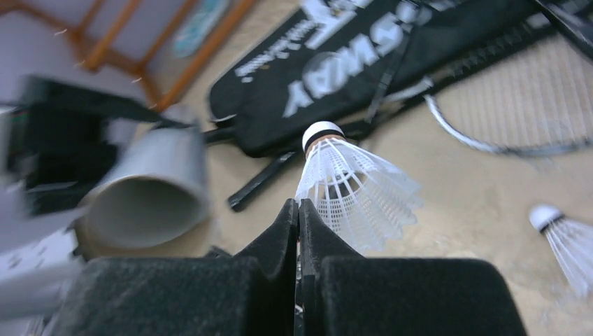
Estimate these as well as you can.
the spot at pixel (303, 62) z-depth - 478 mm
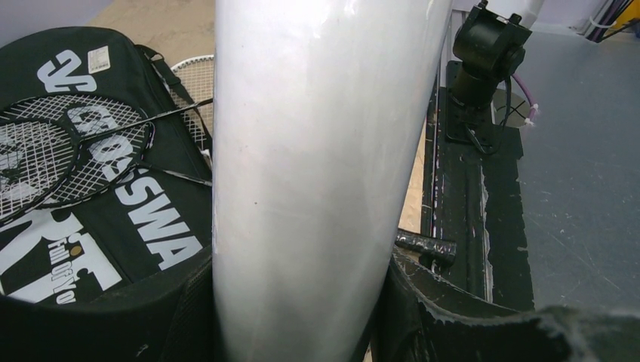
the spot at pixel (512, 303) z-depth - 73 mm
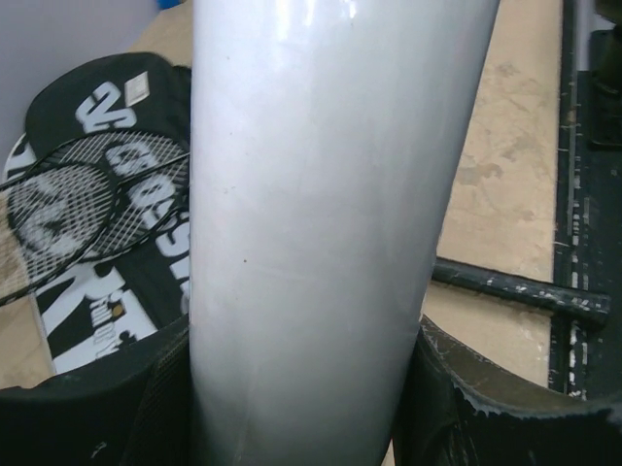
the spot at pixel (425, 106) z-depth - 68 mm
